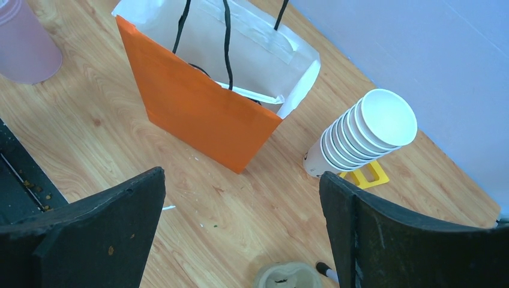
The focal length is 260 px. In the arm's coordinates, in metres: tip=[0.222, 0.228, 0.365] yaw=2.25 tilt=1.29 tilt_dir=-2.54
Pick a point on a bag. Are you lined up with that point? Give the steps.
Bag: at (221, 89)
Spot straight below the gripper: (202, 226)
Offset right in the image ~ -0.004 m
Offset up in the image ~ 0.115 m
Image right, in the arm's axes = (cos(yaw), sin(yaw)) = (cos(2.25), sin(2.25)) = (-0.628, 0.778)
Image up, in the arm's axes = (-sin(yaw), cos(yaw)) = (-0.778, -0.628)
Move = offset right * image right + offset up * image up = -0.004 * (-0.628, 0.778) + 0.115 * (-0.778, -0.628) = (-0.087, -0.075) m
New position = tip + move = (0.222, 0.228) + (-0.087, -0.075) = (0.135, 0.153) m
Distance to move = sqrt((-0.087)**2 + (-0.075)**2) = 0.115 m
Lined up (within 0.02 m)? 0.115 >= 0.02, so no
